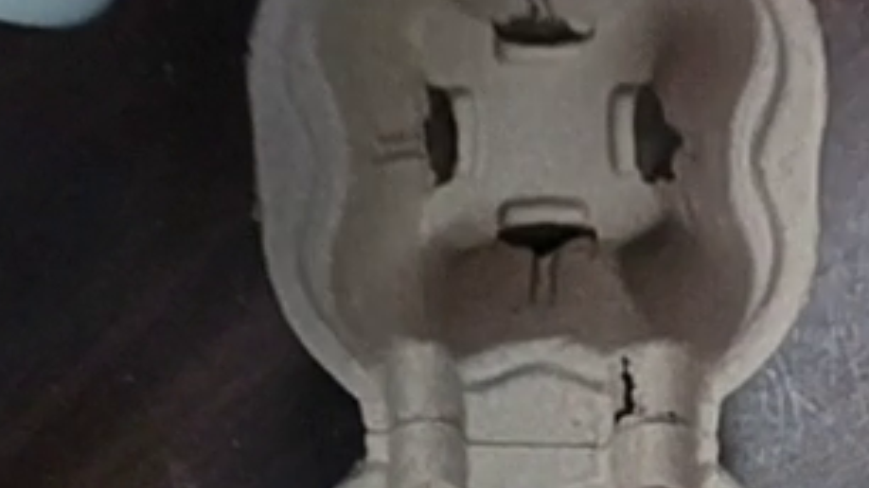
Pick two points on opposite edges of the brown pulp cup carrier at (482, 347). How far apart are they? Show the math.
Real span: about 9.0 cm
Edge pixels: (308, 347), (776, 347)
Span in the image = 776 - 308 = 468 px
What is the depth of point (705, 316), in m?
0.185
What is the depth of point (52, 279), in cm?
22.9
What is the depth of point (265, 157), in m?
0.175
